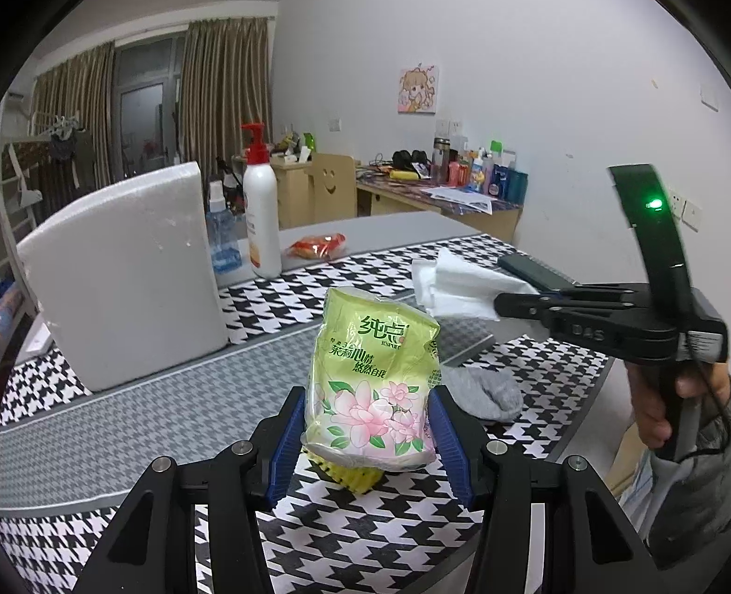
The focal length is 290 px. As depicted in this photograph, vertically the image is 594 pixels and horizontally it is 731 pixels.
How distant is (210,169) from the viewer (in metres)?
2.90

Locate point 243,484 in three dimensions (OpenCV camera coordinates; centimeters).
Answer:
(-3.3, 4.9, 5.9)

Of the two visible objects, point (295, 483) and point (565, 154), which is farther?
point (565, 154)

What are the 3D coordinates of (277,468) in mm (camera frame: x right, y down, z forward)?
(-25, 48, 68)

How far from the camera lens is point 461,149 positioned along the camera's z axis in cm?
119.1

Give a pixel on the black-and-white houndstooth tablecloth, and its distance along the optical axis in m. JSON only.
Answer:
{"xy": [389, 520], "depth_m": 0.130}

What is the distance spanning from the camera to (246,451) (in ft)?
0.23

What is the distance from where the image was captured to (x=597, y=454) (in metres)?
0.15

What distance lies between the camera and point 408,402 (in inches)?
4.40

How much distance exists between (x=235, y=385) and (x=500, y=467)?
207mm

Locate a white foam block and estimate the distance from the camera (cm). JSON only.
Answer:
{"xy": [125, 278], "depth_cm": 15.8}

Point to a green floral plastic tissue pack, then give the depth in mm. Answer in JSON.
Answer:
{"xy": [373, 380], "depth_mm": 113}

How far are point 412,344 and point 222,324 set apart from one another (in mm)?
185

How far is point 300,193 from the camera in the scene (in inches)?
68.67

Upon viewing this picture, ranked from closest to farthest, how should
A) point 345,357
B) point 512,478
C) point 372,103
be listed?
point 512,478 < point 345,357 < point 372,103

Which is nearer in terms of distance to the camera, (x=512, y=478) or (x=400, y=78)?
(x=512, y=478)

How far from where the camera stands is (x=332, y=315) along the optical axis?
0.12m

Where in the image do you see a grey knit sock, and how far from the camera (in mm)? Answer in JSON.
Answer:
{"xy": [487, 396], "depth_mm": 195}

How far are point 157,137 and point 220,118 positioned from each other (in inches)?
33.06

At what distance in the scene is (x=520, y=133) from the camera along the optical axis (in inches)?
38.19

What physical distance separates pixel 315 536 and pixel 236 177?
3.22 metres

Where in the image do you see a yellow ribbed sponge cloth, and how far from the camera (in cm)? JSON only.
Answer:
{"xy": [355, 476], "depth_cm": 14.4}
